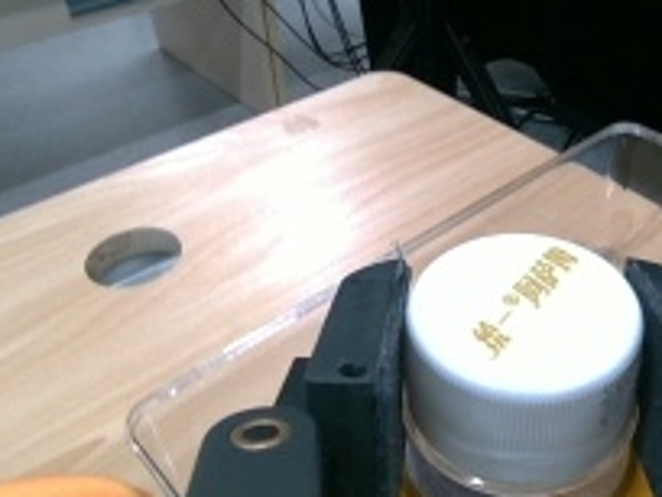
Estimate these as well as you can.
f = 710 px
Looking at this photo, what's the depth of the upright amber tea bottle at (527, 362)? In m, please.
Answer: That's 0.073 m.
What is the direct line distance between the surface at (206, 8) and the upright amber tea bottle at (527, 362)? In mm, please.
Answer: Roughly 1765 mm in a straight line.
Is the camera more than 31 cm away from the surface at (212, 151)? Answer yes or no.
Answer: Yes.
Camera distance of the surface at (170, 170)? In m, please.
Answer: I'd say 0.468 m.
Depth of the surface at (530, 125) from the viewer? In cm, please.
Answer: The surface at (530, 125) sits about 159.8 cm away.
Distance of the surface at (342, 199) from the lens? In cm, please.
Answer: Around 42.7 cm.
